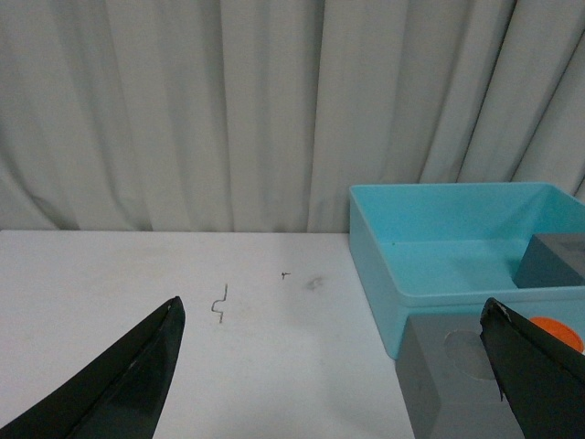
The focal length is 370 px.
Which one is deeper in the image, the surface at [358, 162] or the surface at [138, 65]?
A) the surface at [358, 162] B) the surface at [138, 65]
A)
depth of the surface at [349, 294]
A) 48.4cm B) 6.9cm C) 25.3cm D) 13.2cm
A)
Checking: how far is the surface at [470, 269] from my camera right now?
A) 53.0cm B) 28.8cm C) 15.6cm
A)
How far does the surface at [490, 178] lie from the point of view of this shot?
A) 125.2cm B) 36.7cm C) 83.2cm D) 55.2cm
D)
